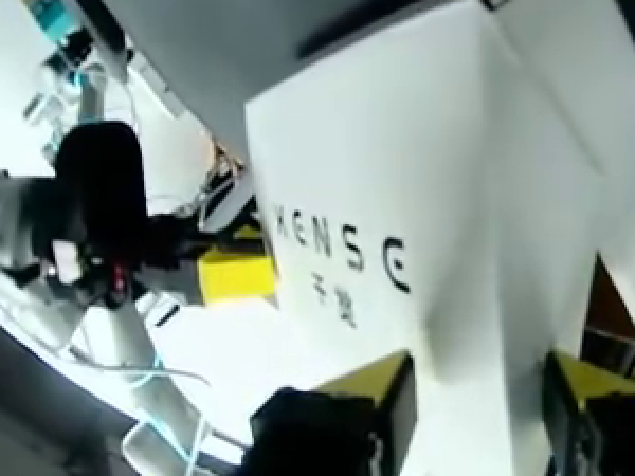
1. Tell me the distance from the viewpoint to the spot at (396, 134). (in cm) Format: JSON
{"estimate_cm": 9.9}
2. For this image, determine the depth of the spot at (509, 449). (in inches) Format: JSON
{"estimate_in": 3.9}
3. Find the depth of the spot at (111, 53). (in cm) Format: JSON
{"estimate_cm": 115.8}
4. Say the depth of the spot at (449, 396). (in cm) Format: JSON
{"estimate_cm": 11.4}
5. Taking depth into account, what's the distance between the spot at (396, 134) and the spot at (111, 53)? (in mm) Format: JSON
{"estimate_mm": 1348}
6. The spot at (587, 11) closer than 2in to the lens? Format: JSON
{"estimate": false}
